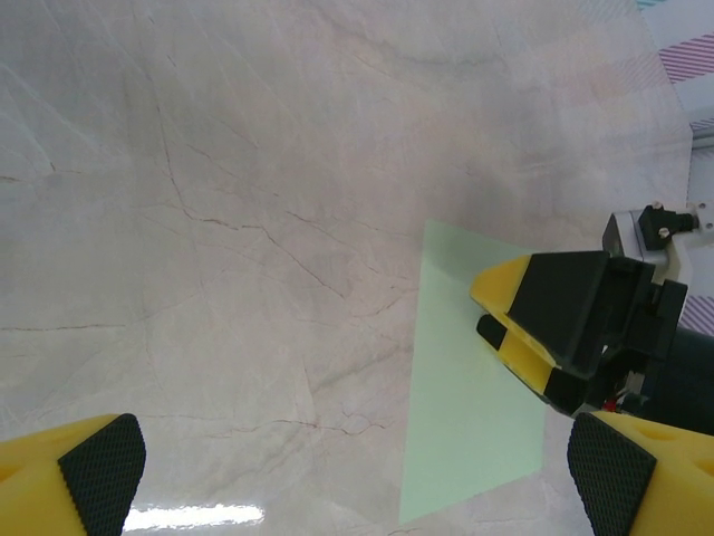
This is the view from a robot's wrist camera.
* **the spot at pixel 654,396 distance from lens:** 21.9 centimeters.
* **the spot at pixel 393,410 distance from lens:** 26.1 centimeters.
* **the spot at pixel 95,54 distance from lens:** 15.6 centimeters.
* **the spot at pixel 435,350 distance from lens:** 28.7 centimeters.
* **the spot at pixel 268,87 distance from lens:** 20.2 centimeters.
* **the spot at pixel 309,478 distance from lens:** 22.1 centimeters.
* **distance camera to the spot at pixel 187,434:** 18.0 centimeters.
